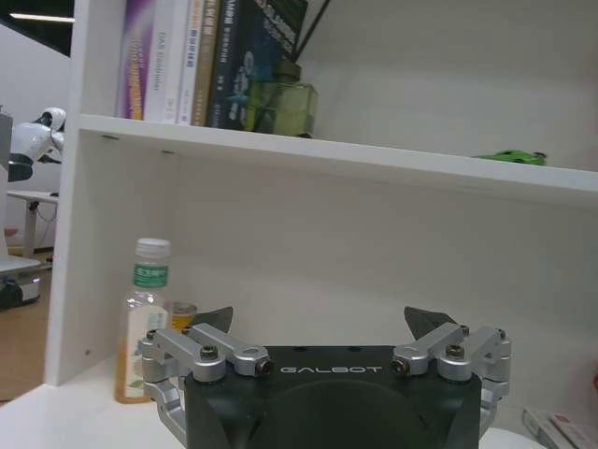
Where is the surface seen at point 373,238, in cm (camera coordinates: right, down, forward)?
(12.2, 1.6, 60.8)

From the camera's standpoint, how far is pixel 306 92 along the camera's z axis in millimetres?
489

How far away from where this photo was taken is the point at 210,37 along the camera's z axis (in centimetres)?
45.0

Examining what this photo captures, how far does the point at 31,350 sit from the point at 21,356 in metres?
0.075

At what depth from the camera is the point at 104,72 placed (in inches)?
18.13

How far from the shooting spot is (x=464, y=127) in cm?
57.1

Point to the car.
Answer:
[509,157]

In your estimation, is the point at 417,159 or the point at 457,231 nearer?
the point at 417,159

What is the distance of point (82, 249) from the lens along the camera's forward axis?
471mm

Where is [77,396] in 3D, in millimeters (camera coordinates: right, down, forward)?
(-277, 208, 455)

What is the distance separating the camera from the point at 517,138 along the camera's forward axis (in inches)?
21.93

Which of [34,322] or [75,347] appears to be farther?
[34,322]

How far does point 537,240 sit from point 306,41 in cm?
45.5

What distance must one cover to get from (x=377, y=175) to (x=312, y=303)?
0.845 feet

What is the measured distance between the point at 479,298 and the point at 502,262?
0.067m

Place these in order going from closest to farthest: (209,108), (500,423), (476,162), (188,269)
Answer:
(476,162) < (209,108) < (500,423) < (188,269)

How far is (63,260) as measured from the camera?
449 millimetres

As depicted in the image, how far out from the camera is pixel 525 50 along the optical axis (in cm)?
54.7
